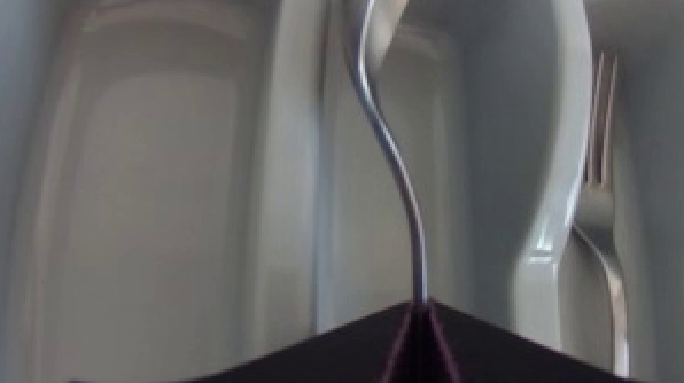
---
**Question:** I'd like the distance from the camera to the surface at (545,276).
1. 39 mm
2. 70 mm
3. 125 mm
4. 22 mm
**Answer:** 3

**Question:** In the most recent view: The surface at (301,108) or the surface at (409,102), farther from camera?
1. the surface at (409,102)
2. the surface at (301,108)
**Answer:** 1

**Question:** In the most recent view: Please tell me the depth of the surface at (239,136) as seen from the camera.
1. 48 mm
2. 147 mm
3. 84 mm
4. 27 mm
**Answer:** 2

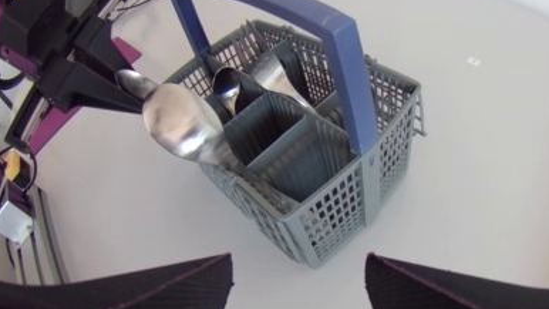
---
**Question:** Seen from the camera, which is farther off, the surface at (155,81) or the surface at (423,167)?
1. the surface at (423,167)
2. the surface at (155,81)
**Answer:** 2

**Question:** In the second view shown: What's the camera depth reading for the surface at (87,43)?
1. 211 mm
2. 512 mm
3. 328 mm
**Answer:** 1

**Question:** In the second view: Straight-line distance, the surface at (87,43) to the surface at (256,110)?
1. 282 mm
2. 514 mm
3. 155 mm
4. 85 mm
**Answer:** 3

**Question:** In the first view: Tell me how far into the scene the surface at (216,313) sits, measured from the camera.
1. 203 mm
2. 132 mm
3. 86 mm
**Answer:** 2

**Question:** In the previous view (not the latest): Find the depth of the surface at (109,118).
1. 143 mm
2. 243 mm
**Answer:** 1

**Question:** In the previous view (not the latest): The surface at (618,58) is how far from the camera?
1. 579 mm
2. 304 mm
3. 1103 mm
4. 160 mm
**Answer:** 4

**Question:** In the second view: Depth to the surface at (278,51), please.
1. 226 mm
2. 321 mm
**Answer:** 2

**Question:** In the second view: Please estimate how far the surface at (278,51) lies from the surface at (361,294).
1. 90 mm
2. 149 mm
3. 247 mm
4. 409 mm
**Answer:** 3

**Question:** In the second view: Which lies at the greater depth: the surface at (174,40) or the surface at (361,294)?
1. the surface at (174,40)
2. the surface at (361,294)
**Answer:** 1

